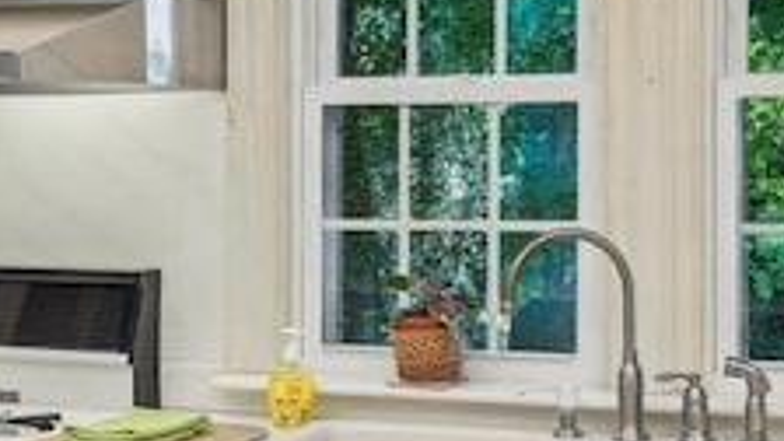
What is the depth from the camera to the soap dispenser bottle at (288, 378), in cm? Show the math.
Edge pixels: (290, 326), (290, 429)
Physical span parallel to the image plane ≈ 19.2 cm
Span in the image = 429 - 326 = 103 px
Focal length ≈ 1430 px
Distance from the camera = focal length · physical span / span in the image = 1430 · 19.2 / 103 = 266.6 cm
